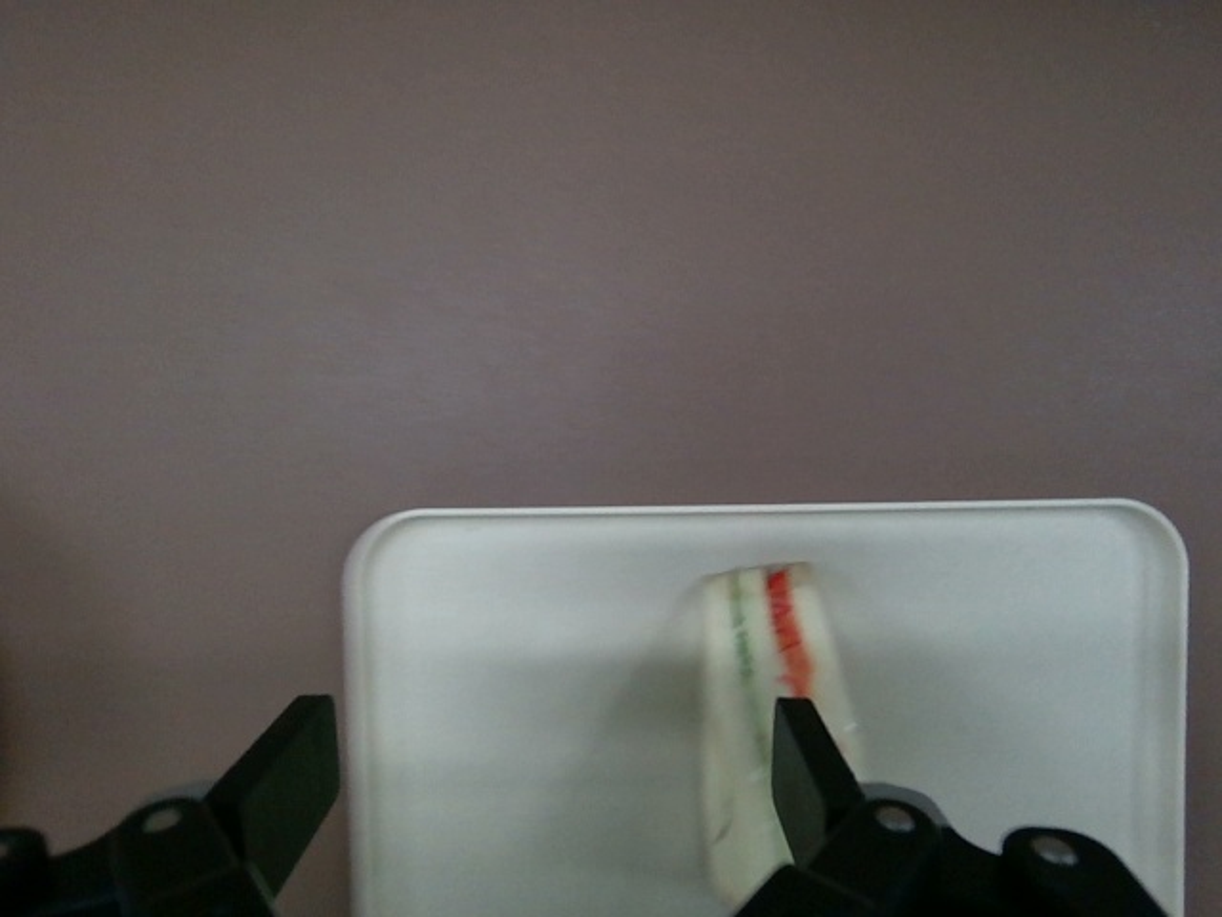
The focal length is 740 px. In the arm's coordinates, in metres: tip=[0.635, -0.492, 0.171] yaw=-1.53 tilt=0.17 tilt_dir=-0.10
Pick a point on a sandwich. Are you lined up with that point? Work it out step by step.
Sandwich: at (758, 711)
Where the gripper would land: (579, 583)
Offset right in the image ≈ 0.079 m
Offset up in the image ≈ -0.055 m
Image right, in the arm's axes = (cos(yaw), sin(yaw)) = (cos(-1.53), sin(-1.53)) = (0.041, -0.999)
Image up, in the arm's axes = (-sin(yaw), cos(yaw)) = (0.999, 0.041)
Move = offset right × image right + offset up × image up = 0.079 × (0.041, -0.999) + (-0.055) × (0.999, 0.041) = (-0.052, -0.081) m
New position = tip + move = (0.635, -0.492) + (-0.052, -0.081) = (0.583, -0.573) m
Distance to move = √((-0.052)² + (-0.081)²) = 0.096 m
Lined up (within 0.02 m)? 0.096 ≥ 0.02, so no
